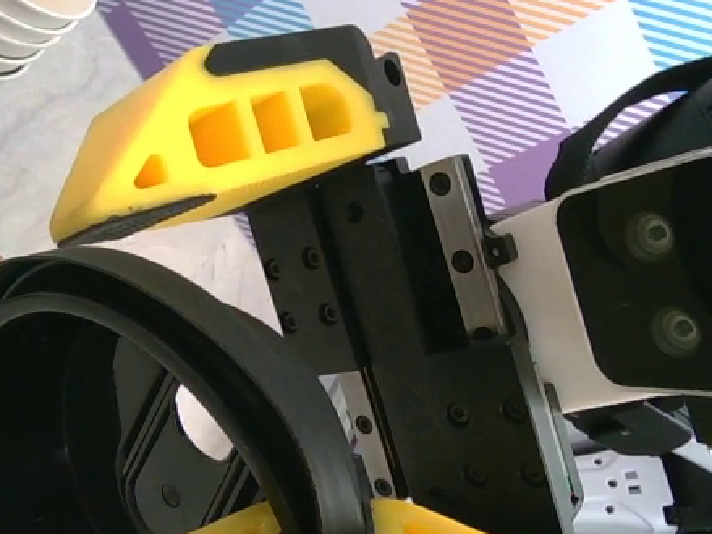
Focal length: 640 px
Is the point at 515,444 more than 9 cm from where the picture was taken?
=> Yes.
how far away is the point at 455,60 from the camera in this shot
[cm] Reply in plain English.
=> Depth: 64.0 cm.
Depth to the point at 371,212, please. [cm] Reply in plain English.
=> Depth: 16.1 cm.
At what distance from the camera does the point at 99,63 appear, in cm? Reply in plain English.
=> It's about 60.6 cm away.
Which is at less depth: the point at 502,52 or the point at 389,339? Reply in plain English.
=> The point at 389,339 is closer.
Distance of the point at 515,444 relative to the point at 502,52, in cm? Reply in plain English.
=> Roughly 54.6 cm in a straight line.
